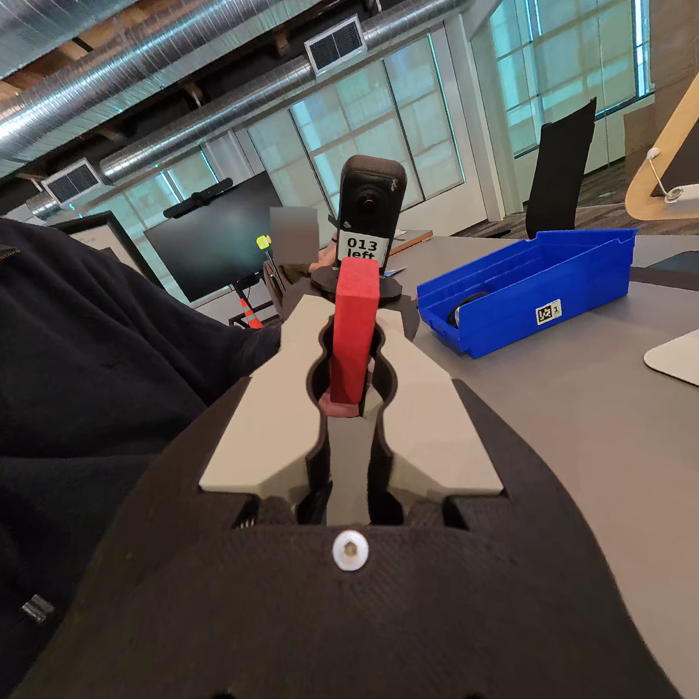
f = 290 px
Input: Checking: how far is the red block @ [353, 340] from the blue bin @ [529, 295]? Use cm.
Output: It comes to 43.8cm.
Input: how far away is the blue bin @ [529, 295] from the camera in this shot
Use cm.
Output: About 44.6cm from the camera.
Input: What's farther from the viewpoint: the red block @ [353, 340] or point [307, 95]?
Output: Point [307, 95] sits farther back.
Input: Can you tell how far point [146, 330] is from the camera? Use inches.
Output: That's 13.6in.
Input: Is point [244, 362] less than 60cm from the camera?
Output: yes
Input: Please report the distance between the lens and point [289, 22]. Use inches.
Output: Depth: 132.9in.
